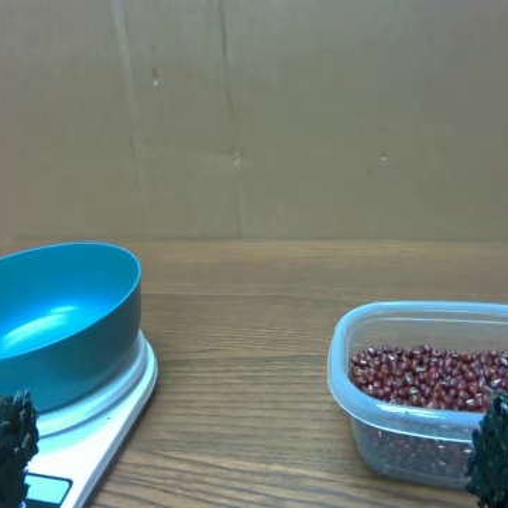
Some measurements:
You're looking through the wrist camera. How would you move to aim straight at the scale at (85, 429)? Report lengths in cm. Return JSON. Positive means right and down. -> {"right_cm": -12.2, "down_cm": 17.0}
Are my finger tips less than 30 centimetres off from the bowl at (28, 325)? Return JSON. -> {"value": false}
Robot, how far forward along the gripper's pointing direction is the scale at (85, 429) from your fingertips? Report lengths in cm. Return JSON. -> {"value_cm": 16.1}
